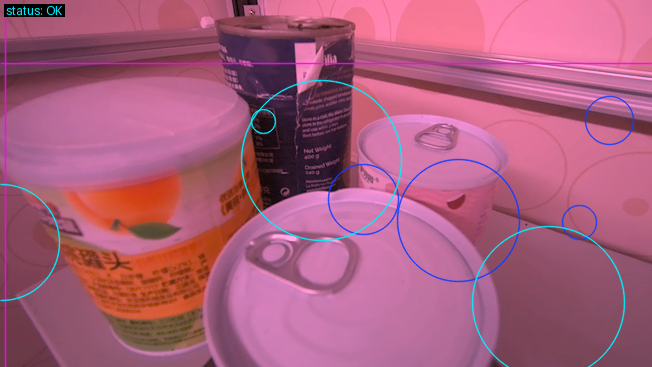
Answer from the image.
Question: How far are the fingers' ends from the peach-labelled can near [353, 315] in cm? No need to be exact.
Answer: 3

